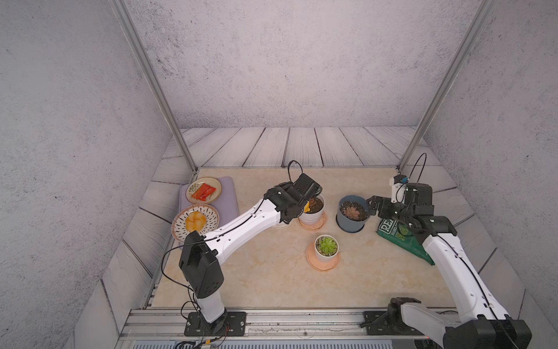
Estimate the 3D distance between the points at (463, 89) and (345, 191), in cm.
61.3
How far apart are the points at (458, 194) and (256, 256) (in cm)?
84.7
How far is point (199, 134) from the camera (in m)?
1.106
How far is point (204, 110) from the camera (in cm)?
101.2
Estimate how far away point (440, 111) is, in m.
0.960
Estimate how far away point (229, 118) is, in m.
1.044
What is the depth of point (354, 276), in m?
0.854
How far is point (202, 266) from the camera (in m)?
0.429
